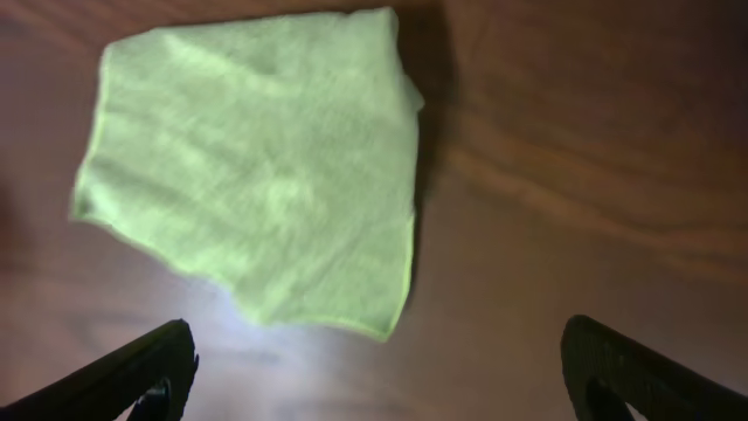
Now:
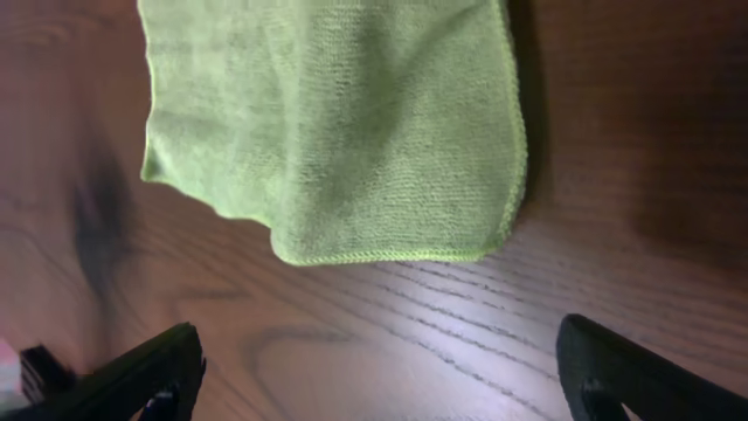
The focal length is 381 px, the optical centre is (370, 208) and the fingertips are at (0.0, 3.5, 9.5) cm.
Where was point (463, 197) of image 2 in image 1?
[372, 297]
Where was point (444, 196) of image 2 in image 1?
[361, 294]
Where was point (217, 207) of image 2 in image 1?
[175, 261]
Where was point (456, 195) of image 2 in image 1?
[368, 296]
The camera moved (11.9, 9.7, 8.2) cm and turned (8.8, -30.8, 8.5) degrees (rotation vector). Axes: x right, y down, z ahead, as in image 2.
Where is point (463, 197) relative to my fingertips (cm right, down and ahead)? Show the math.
Same point in image 1: (372, 297)
Lens distortion: small
Corrected for the turn = (372, 297) rotated by (-8.8, 30.8, -8.5) degrees = (630, 367)
Shift in y = 367 - 197 = 170 px
Pixels from centre = 367 - 208 = 159 px
Depth = (focal length · move down - pixels from centre · move ahead) / shift = (381 · 9.7 - 159 · 8.2) / 170 = (3695.7 - 1303.8) / 170 = 2391.9 / 170 = 14.1 cm
Right of the camera = (x - centre x) · depth / focal length = (463 - 370) · 14.1 / 381 = 3.4 cm
Down from the camera = (y - centre y) · depth / focal length = (197 - 208) · 14.1 / 381 = -0.4 cm
From the fingertips = (right, down, depth) - fingertips = (3.4, -0.4, 14.1) - (0.0, 3.5, 9.5) = (3.4, -3.9, 4.6) cm
If I closed now, would that point be between the fingertips? no
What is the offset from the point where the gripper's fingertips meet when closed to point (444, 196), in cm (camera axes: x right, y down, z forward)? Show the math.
Same point in image 1: (361, 294)
Lens distortion: small
Corrected for the turn = (361, 294) rotated by (-8.8, 30.8, -8.5) degrees = (613, 362)
Shift in x = 613 - 444 = 169 px
Pixels from centre = 613 - 370 = 243 px
Depth = (focal length · move right - pixels from centre · move ahead) / shift = (381 · 11.9 - 243 · 8.2) / 169 = (4533.9 - 1992.6) / 169 = 2541.3 / 169 = 15.0 cm
Right of the camera = (x - centre x) · depth / focal length = (444 - 370) · 15.0 / 381 = 2.9 cm
Down from the camera = (y - centre y) · depth / focal length = (196 - 208) · 15.0 / 381 = -0.5 cm
From the fingertips = (right, down, depth) - fingertips = (2.9, -0.5, 15.0) - (0.0, 3.5, 9.5) = (2.9, -4.0, 5.5) cm
If I closed now, would that point be between the fingertips? no
